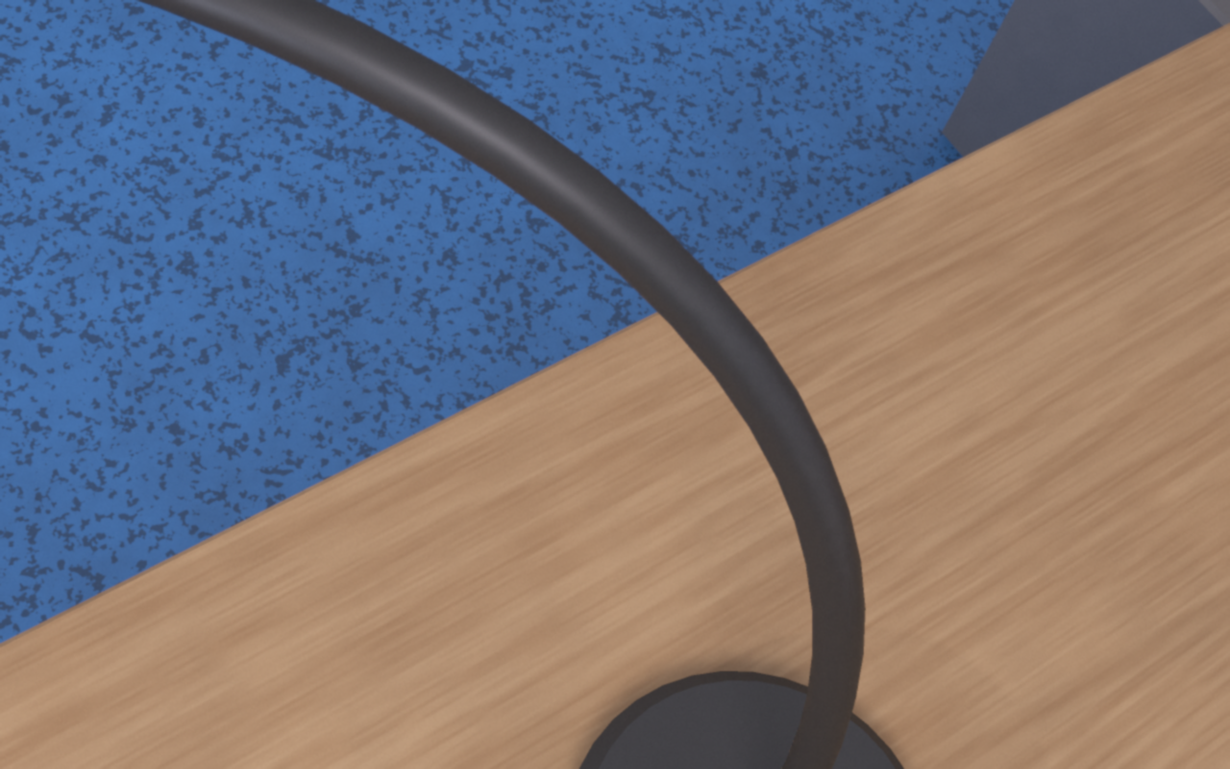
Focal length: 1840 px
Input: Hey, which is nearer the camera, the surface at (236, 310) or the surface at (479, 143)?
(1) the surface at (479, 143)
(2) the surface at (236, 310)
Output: 1
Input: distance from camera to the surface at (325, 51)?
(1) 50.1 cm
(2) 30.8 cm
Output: 2
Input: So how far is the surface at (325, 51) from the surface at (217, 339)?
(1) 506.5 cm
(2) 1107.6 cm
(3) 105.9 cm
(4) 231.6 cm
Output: 3
